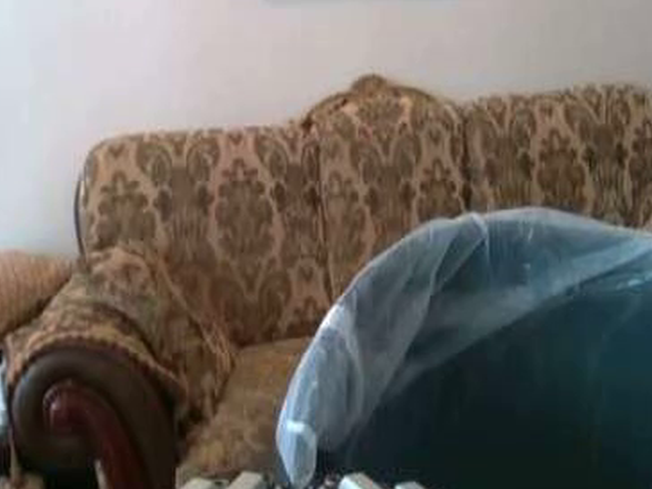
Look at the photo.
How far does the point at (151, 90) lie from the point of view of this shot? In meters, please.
Approx. 2.03 m.
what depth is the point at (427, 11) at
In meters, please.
Approx. 2.32 m.
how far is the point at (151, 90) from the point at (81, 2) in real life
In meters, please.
Approx. 0.32 m.
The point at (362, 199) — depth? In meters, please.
Approx. 1.98 m.
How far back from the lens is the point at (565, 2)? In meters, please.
Approx. 2.49 m.
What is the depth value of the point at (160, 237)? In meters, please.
Approx. 1.76 m.
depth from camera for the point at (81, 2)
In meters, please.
Approx. 1.94 m.
